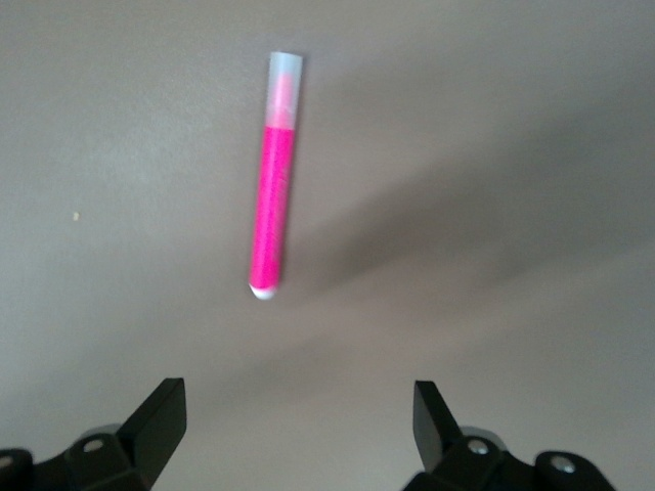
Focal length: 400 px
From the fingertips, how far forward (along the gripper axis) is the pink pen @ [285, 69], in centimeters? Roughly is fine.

The pink pen @ [285, 69] is 5 cm ahead.

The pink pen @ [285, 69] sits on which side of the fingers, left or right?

Should be left.

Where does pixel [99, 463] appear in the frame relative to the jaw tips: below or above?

In the frame, pixel [99, 463] is below the jaw tips.

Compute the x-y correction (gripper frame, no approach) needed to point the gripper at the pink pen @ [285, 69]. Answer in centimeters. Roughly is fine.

It's 1 cm left and 14 cm up.

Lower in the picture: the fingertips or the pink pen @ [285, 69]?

In the picture, the fingertips appear lower than the pink pen @ [285, 69].

